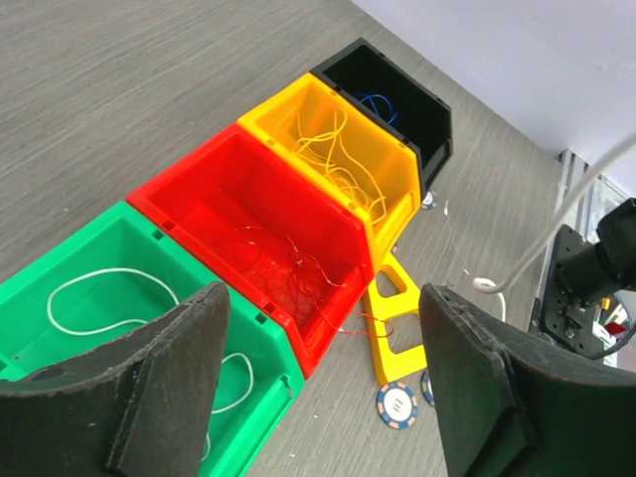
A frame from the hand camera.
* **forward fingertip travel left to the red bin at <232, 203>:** 211 millimetres
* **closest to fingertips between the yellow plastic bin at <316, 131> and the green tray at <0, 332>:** The green tray
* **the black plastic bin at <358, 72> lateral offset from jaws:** Right by 29 millimetres
